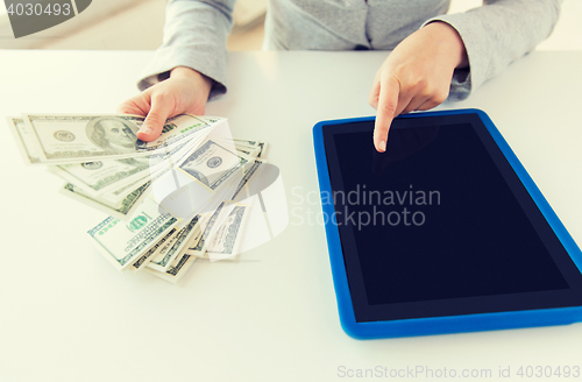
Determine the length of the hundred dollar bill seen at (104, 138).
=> close to 0.150 m
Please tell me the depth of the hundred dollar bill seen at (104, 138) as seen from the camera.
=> It's about 0.295 m away.
